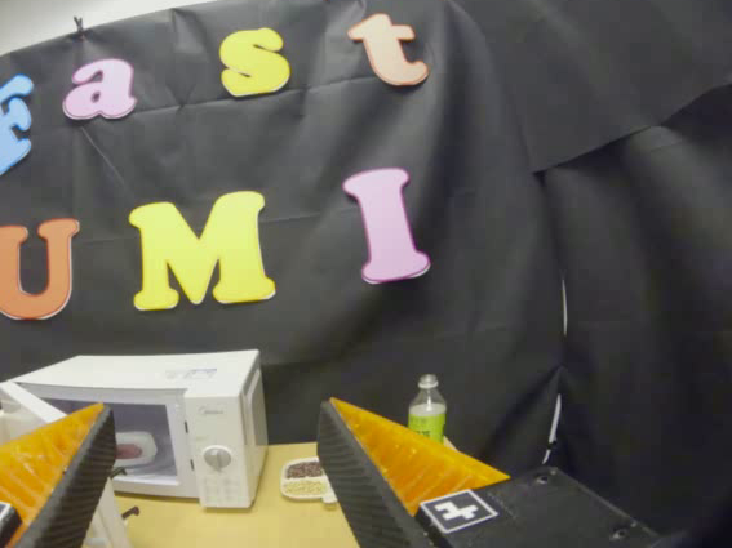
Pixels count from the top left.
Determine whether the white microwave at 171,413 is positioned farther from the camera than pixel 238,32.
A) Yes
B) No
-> B) No
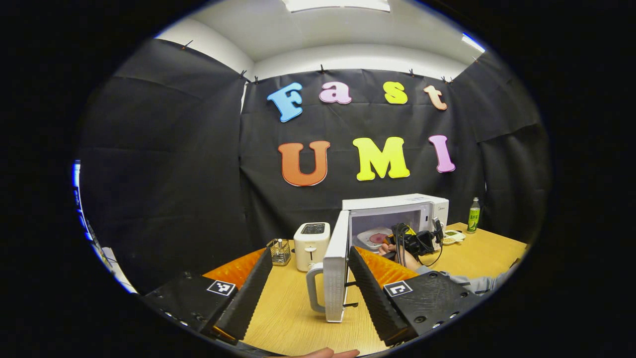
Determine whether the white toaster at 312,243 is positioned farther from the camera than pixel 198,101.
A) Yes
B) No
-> B) No
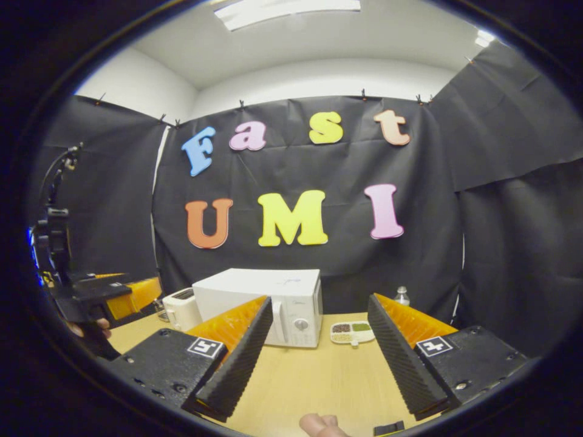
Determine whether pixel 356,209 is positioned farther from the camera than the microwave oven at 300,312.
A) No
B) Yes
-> B) Yes
